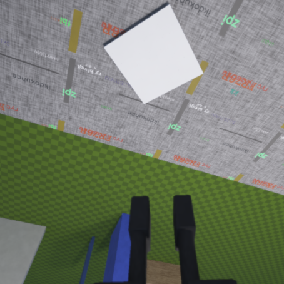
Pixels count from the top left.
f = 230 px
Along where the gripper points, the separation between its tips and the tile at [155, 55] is 21.0 cm.
